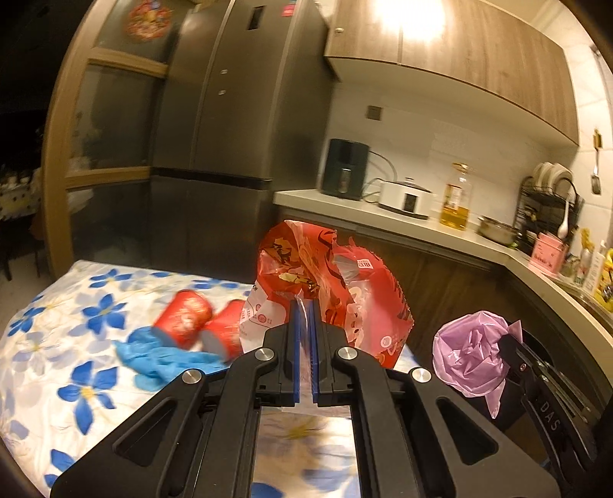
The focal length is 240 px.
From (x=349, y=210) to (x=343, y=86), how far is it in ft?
3.067

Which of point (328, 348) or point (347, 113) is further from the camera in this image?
point (347, 113)

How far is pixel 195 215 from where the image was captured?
3.067ft

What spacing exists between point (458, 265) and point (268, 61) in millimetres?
1044

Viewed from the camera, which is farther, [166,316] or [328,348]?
[166,316]

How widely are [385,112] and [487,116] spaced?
0.661 meters

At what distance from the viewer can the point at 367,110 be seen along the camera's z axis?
3.916 ft

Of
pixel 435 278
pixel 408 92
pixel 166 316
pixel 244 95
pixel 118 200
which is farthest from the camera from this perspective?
pixel 408 92

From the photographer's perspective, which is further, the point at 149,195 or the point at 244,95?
the point at 149,195

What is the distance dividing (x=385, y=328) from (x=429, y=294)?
2.777ft

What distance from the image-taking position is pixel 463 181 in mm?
948

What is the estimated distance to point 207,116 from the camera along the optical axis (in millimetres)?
793

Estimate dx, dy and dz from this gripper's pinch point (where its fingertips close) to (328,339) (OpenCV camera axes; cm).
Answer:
(1.0, 0.1, -4.0)

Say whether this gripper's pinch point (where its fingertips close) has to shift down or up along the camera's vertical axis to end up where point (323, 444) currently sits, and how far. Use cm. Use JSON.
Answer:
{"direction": "down", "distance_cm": 16.9}

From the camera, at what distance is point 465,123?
1.008m

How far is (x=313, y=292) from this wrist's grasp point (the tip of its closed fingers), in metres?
0.013

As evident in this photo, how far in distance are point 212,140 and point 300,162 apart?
0.439 meters

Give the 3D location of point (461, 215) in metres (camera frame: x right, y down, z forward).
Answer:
(0.785, -0.176, 0.987)

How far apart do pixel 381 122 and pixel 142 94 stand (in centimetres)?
136.0

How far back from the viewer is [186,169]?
89.5 centimetres

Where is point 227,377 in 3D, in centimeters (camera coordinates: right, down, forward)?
(-2.5, 4.0, 6.4)

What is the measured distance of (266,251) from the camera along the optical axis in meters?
0.168

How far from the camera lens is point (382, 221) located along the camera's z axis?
32.14 inches

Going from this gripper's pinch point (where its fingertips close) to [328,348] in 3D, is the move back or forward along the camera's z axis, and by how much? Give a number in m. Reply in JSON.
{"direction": "back", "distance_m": 0.045}

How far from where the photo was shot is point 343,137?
128.2cm

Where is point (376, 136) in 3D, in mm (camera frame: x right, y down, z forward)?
(415, -666, 1222)

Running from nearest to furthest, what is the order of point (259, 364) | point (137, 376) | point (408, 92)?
point (259, 364), point (137, 376), point (408, 92)
